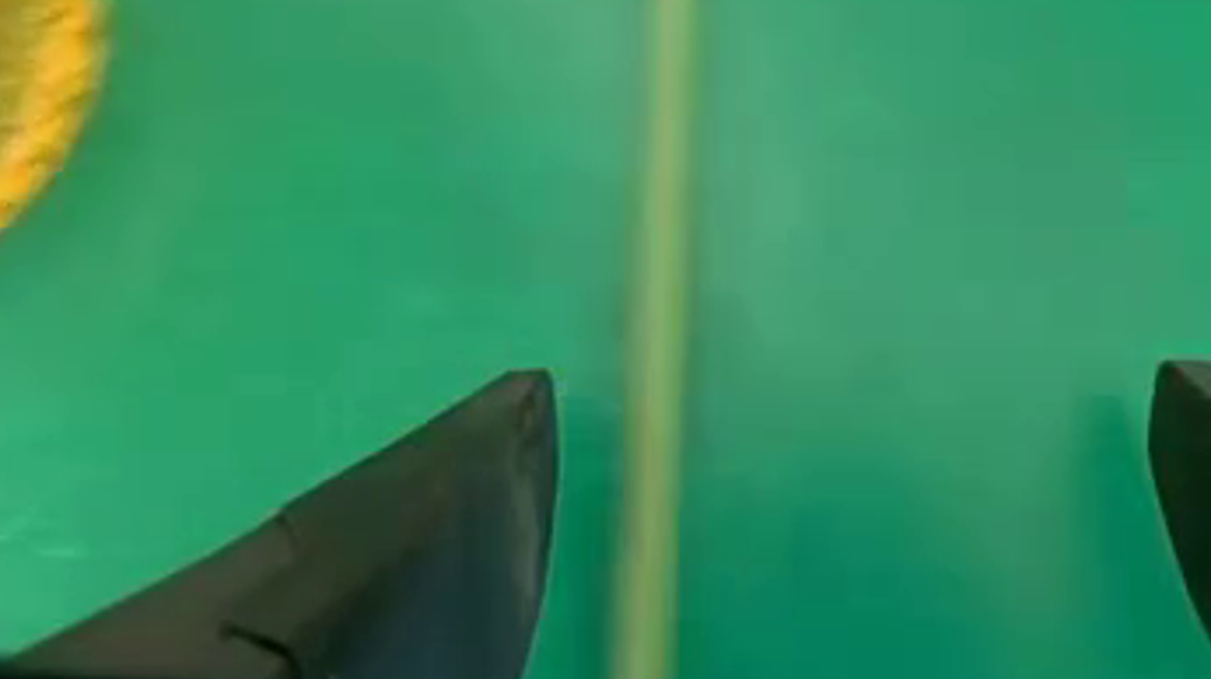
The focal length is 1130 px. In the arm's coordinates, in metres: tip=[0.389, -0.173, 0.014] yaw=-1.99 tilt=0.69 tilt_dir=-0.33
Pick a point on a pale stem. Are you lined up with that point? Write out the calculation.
Pale stem: pixel (656, 278)
Going straight down, the gripper lands at: (841, 444)
Offset right in the picture ≈ -0.020 m
Offset up in the picture ≈ 0.017 m
Picture right, in the arm's axes = (cos(yaw), sin(yaw)) = (cos(-1.99), sin(-1.99)) = (-0.407, -0.913)
Picture up, in the arm's axes = (-sin(yaw), cos(yaw)) = (0.913, -0.407)
Move = offset right × picture right + offset up × picture up = -0.020 × (-0.407, -0.913) + 0.017 × (0.913, -0.407) = (0.024, 0.011) m
Target = tip + move = (0.389, -0.173) + (0.024, 0.011) = (0.413, -0.162) m
Distance to move = √(0.024² + 0.011²) = 0.026 m
Lined up (within 0.02 m)? 0.026 ≥ 0.02, so no
